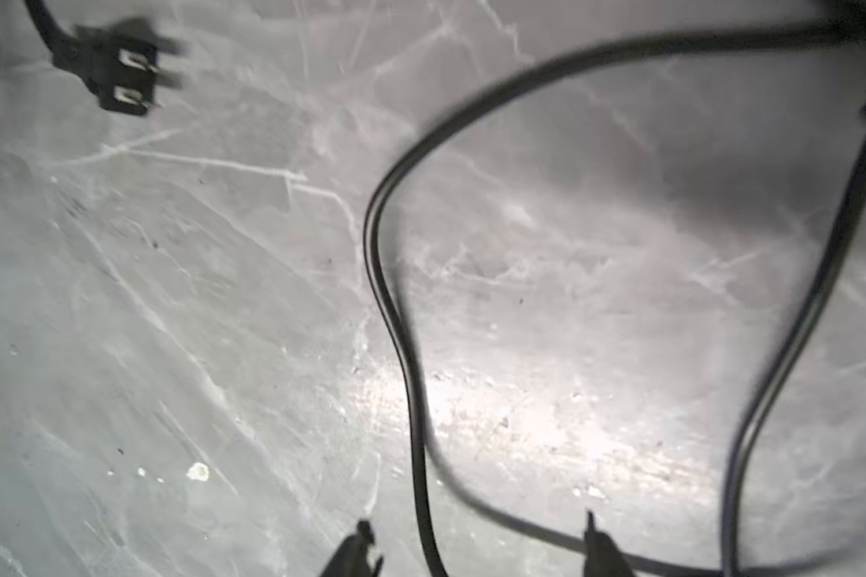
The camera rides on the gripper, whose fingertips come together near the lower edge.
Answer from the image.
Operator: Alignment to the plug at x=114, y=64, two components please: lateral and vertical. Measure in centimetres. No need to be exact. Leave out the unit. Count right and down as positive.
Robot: [-13, -6]
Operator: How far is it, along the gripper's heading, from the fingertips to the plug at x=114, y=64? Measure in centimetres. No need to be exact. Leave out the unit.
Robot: 15
